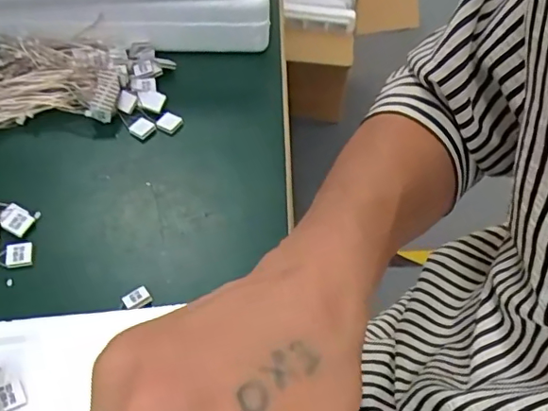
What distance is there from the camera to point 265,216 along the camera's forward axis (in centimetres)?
40.4

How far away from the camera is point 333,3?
1.283 meters

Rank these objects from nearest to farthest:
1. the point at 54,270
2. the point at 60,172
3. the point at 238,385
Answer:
the point at 238,385 < the point at 54,270 < the point at 60,172

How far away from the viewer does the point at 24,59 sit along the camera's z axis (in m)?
0.430

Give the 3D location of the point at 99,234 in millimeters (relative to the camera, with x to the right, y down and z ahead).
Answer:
(-120, 20, 377)

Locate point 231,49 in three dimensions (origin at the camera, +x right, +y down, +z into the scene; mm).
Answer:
(-37, -137, 481)

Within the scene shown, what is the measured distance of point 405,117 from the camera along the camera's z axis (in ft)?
1.082

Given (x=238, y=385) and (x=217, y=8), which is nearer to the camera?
(x=238, y=385)

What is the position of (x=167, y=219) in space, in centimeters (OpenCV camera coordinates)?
(-7.5, 1.0, 38.6)

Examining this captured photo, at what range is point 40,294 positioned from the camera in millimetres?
348

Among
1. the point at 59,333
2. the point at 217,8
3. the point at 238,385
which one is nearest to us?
the point at 238,385

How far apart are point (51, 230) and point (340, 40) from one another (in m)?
1.030

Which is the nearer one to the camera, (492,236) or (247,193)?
(247,193)

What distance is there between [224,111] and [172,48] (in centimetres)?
7.9

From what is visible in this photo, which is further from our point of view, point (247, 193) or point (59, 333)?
point (247, 193)

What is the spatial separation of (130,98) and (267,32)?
0.439 feet

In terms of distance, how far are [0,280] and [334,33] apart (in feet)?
3.543

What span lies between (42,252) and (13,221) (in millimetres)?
29

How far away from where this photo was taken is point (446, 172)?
12.92 inches

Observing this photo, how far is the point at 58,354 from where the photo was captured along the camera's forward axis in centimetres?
29.6

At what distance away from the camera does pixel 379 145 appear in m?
0.311

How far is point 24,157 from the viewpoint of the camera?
0.404 metres

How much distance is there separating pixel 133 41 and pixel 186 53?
0.150ft
